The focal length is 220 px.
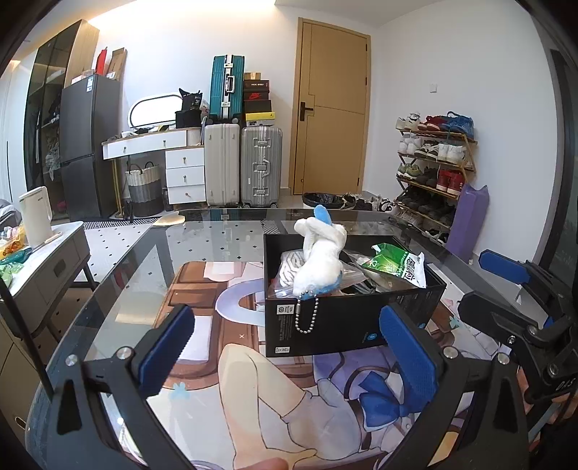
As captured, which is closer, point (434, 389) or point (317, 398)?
point (434, 389)

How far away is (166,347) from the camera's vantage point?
77mm

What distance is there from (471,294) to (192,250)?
1.270 ft

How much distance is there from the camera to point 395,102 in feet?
5.91

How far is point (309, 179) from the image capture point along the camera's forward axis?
2.48 meters

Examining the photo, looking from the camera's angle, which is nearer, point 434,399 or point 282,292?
point 434,399

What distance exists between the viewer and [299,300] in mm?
157

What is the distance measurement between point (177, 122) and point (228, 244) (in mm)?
1714

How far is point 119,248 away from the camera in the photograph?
1178 mm

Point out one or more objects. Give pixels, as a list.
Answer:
- glass bench (224, 239)

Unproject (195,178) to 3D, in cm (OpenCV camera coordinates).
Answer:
(-78.1, -52.5, 172.3)

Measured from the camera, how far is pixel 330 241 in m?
0.18

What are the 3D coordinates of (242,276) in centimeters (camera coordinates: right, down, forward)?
(-6.3, 5.0, 30.6)

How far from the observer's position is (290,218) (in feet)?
1.81

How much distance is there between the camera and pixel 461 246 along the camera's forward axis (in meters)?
1.13

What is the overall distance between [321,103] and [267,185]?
1.20 m

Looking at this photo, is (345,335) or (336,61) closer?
(345,335)

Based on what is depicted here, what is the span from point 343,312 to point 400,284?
57 millimetres
